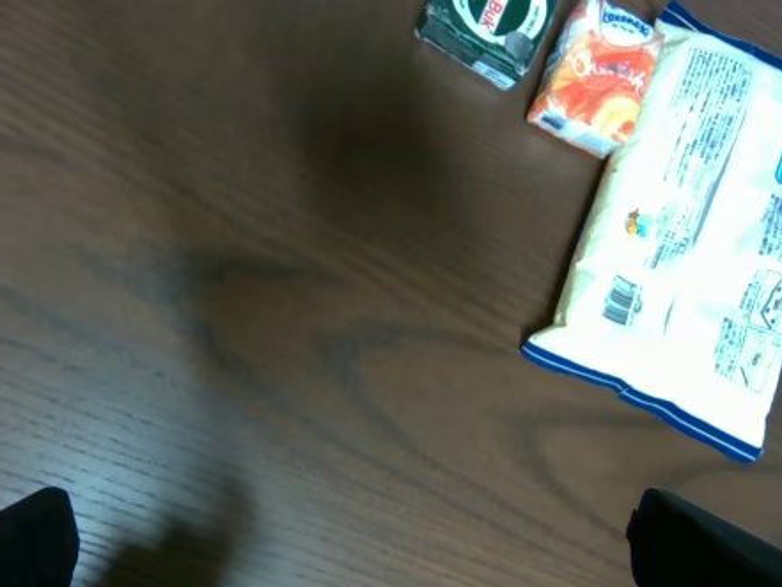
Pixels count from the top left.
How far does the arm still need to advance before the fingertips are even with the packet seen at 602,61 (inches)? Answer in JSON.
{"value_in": 10.2}
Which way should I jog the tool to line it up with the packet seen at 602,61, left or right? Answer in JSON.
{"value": "right"}
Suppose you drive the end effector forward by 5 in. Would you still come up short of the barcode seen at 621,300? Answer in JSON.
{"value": true}
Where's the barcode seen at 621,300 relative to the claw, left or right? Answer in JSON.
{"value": "right"}
